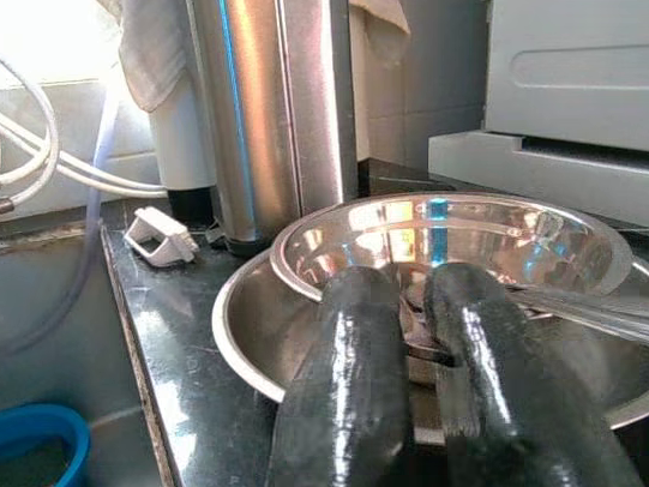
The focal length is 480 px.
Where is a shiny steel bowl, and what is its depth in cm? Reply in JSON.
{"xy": [528, 241], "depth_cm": 23.6}
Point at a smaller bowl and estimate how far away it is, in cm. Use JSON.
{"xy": [18, 427], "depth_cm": 45.9}
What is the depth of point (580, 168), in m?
0.416
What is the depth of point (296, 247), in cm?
24.3
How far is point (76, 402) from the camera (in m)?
0.506
